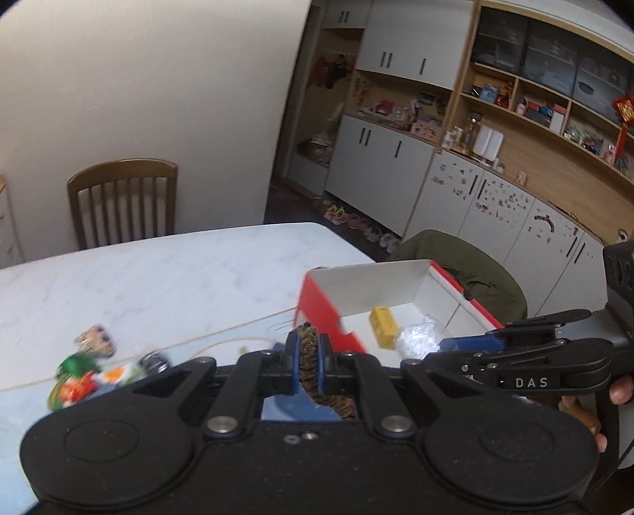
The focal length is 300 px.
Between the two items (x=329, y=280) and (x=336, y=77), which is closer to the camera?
(x=329, y=280)

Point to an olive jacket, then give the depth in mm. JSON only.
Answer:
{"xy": [456, 258], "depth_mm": 896}

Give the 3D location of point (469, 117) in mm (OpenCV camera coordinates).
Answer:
(1234, -1201, 1855)

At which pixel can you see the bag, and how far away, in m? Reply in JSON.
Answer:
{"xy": [420, 337], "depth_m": 0.226}

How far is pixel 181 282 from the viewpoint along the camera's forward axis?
1.620 feet

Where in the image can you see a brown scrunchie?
[307, 359]

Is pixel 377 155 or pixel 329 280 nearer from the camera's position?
pixel 329 280

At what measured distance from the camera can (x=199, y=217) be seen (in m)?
1.334

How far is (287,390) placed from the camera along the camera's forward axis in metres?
0.102

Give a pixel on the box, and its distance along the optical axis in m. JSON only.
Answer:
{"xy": [317, 305], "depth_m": 0.394}

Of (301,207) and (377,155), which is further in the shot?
(301,207)

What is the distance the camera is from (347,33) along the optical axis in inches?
87.00

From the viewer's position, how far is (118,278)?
453 mm

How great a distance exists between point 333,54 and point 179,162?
8.206 ft

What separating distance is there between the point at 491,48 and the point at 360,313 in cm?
223.3

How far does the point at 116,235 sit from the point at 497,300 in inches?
55.13

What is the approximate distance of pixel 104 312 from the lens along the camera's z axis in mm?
385

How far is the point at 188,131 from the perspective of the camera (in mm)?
1058

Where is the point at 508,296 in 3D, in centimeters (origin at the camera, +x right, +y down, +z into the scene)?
(59.5, 7.6, 75.4)

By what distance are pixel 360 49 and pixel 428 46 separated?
2.266 feet

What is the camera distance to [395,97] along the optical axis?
7.644 feet
